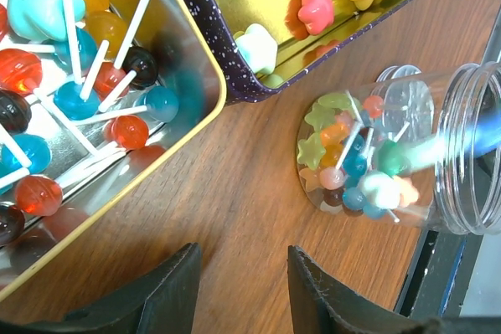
**Gripper aimed at the tray at [167, 32], within 5 centimetres? Yes or no?**
no

**In the approach direction, what's the distance between the fingertips and the tray at [167, 32], in cm?**
4.0

